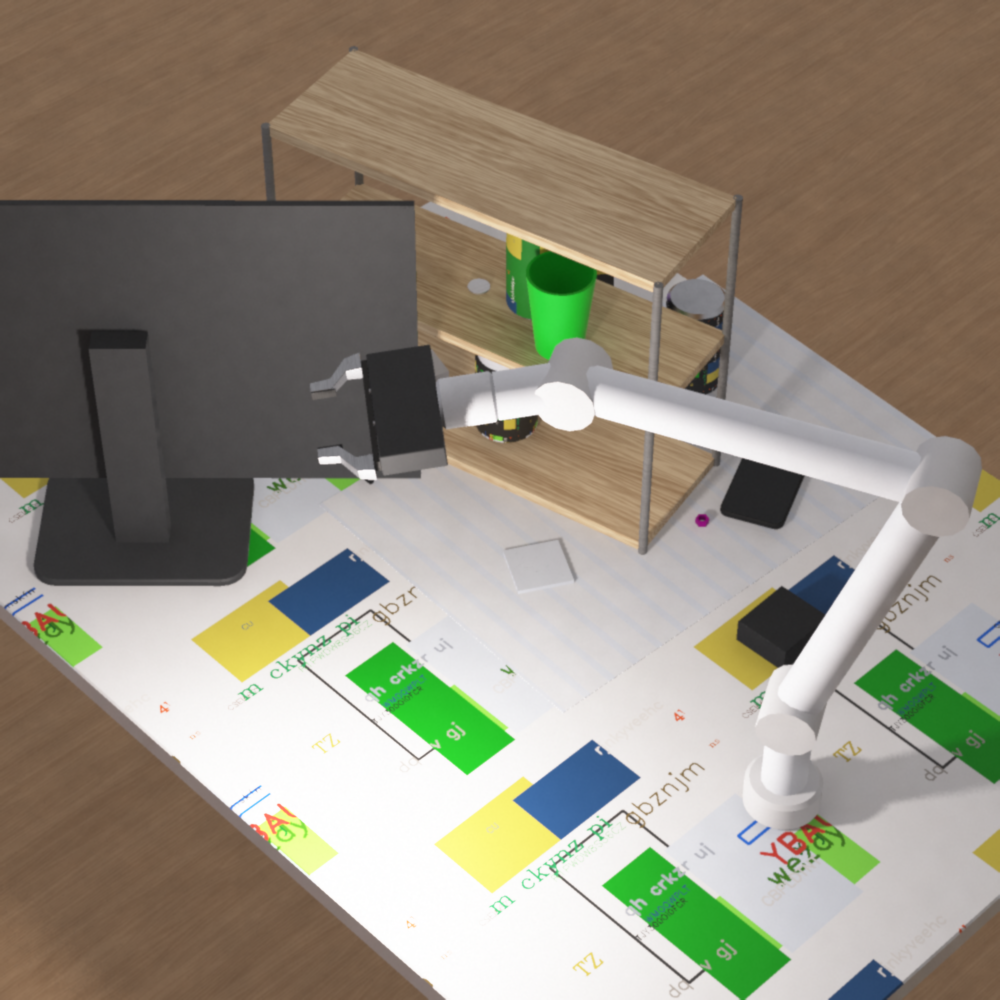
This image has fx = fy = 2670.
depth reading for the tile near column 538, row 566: 2.76 meters
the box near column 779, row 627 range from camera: 2.67 meters
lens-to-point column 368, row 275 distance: 2.55 meters
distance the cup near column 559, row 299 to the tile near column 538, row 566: 0.29 meters
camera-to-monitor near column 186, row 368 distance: 2.64 meters
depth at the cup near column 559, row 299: 2.64 meters
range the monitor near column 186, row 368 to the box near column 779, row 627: 0.64 meters
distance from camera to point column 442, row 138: 2.68 meters
